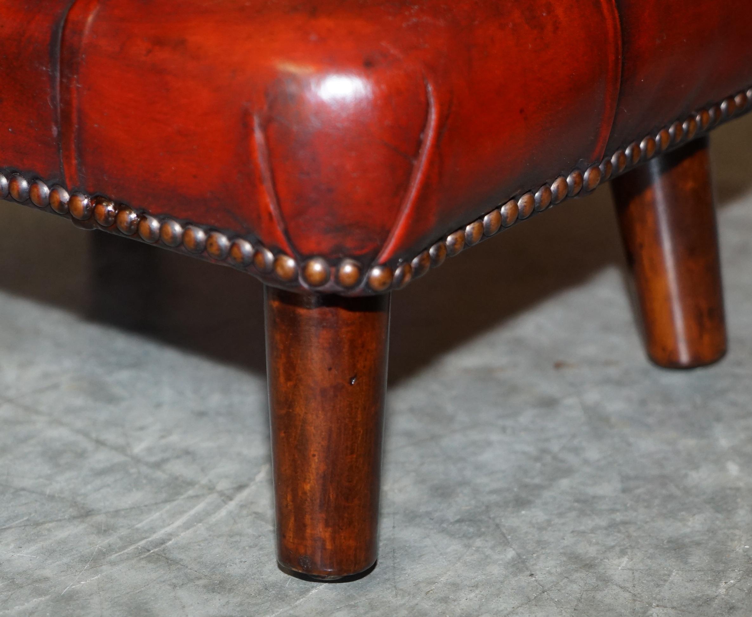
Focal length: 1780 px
The true width of the turned wood foot located at (326, 427) is 1.6 inches.
In this image, the depth of the turned wood foot located at (326, 427) is roughly 25.4 inches.
In real life, the turned wood foot located at (326, 427) is about 4.1 inches long.
